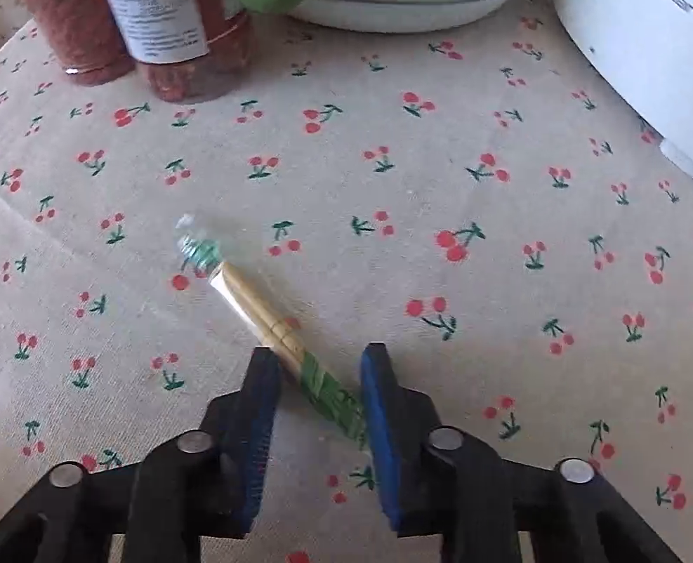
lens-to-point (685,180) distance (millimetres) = 156
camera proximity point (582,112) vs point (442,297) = point (442,297)
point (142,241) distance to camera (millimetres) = 141
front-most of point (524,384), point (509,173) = point (524,384)
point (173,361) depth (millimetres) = 126
